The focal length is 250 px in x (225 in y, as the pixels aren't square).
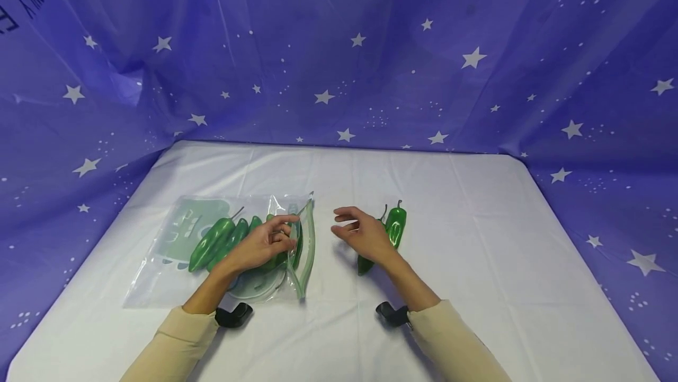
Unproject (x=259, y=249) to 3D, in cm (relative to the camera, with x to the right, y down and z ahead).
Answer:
(-12.8, 10.2, 39.3)

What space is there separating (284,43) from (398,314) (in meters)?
0.547

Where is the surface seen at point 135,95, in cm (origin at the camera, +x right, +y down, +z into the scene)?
(-38.0, -19.9, 46.1)

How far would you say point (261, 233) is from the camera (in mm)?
414

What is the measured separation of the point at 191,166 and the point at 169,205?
0.134m

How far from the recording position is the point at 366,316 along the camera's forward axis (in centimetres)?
43.4

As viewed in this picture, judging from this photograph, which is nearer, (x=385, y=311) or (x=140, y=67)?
(x=385, y=311)

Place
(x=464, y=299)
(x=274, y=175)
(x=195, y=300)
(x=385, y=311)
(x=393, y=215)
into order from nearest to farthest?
(x=195, y=300), (x=385, y=311), (x=464, y=299), (x=393, y=215), (x=274, y=175)

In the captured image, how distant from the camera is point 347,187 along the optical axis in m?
0.627

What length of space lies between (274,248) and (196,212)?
0.266m

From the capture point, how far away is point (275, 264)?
46.4 centimetres

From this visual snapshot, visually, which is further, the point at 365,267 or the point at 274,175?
the point at 274,175

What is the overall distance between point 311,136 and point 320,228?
0.283 meters

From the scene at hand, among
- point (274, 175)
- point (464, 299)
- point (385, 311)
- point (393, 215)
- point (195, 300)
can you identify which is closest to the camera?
point (195, 300)

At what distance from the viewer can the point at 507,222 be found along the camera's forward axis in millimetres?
575

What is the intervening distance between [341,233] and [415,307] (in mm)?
160

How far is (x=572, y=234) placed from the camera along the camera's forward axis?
0.561m

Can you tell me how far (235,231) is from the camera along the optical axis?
501 millimetres

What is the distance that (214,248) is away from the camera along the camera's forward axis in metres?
0.481

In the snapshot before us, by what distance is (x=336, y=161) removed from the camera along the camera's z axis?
2.264 feet

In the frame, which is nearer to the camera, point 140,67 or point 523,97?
point 140,67

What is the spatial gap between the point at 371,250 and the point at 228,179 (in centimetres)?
42.9

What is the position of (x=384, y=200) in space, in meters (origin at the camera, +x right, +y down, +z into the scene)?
(0.108, 0.024, 0.602)
